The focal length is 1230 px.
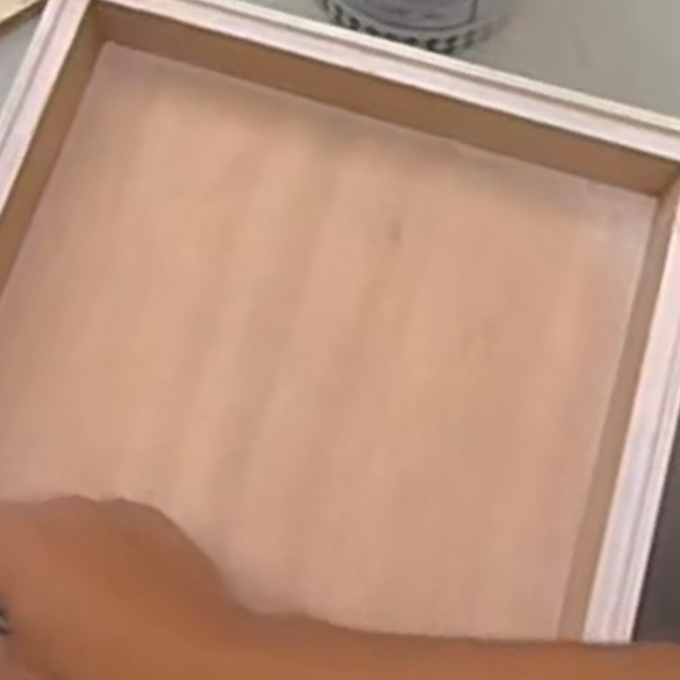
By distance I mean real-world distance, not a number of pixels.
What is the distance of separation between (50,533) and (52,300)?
0.485 ft

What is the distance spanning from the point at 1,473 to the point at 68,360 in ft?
0.20

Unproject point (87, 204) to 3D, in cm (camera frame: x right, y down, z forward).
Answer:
(-12.1, -6.5, 57.7)

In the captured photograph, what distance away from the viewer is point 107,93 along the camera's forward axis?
1.942 ft

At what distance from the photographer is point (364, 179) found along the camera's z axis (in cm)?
58.5

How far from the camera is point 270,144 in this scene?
1.933ft

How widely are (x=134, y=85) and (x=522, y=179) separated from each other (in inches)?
7.66

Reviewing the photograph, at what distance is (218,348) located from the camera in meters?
0.56

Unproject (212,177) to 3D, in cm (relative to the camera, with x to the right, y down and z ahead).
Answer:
(-6.1, -7.8, 58.5)

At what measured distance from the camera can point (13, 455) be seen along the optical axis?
0.53 metres

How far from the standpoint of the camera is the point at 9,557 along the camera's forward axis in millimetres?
441

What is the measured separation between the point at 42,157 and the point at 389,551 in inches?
9.63

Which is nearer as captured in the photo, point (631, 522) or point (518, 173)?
point (631, 522)

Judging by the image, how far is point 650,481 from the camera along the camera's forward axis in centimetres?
50.5

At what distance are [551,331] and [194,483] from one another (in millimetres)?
176

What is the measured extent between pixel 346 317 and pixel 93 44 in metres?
0.19

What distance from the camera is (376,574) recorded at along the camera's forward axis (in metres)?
0.53

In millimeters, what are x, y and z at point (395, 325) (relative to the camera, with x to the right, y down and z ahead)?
(25, -7, 567)

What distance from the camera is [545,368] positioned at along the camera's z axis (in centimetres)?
56.8
